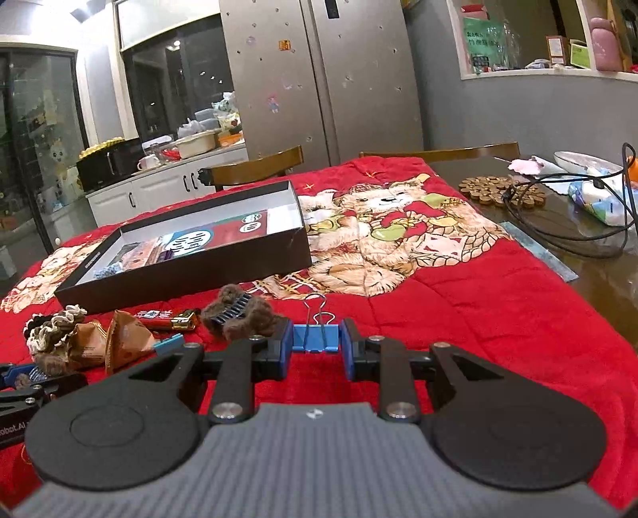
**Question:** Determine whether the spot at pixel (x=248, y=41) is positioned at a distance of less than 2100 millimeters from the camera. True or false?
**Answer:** true

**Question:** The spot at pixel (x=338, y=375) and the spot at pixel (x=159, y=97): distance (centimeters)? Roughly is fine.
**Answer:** about 258 centimeters

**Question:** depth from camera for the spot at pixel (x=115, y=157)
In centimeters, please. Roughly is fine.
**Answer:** about 166 centimeters

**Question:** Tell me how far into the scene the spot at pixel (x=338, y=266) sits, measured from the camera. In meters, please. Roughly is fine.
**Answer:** about 0.28 meters

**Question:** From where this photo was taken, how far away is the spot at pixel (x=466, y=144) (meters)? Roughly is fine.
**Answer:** about 1.17 meters

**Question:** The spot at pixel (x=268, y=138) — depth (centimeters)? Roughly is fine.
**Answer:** about 140 centimeters

